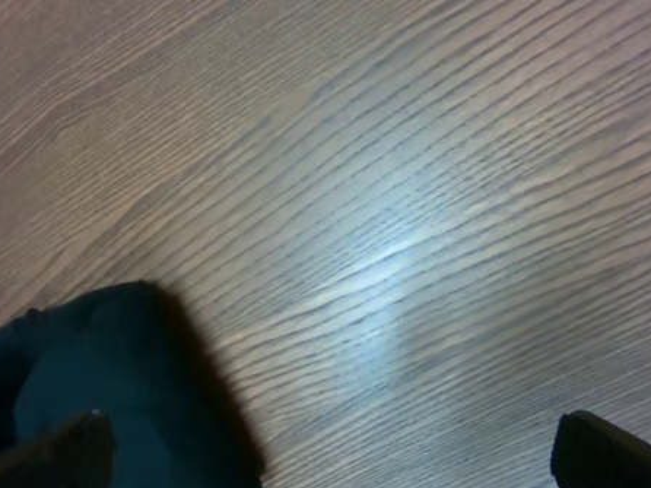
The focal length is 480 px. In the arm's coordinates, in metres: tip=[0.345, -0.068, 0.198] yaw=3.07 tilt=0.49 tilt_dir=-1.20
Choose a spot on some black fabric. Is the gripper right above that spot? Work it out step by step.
Black fabric: at (98, 352)
Spot straight below the gripper: (408, 321)
Offset right in the image ≈ -0.213 m
Offset up in the image ≈ -0.027 m
Image right, in the arm's axes = (cos(yaw), sin(yaw)) = (cos(3.07), sin(3.07)) = (-0.997, 0.072)
Image up, in the arm's axes = (-sin(yaw), cos(yaw)) = (-0.072, -0.997)
Move = offset right * image right + offset up * image up = -0.213 * (-0.997, 0.072) + (-0.027) * (-0.072, -0.997) = (0.214, 0.012) m
New position = tip + move = (0.345, -0.068) + (0.214, 0.012) = (0.559, -0.056) m
Length of the move = sqrt(0.214^2 + 0.012^2) = 0.214 m
Lined up (within 0.02 m)? 0.214 >= 0.02, so no
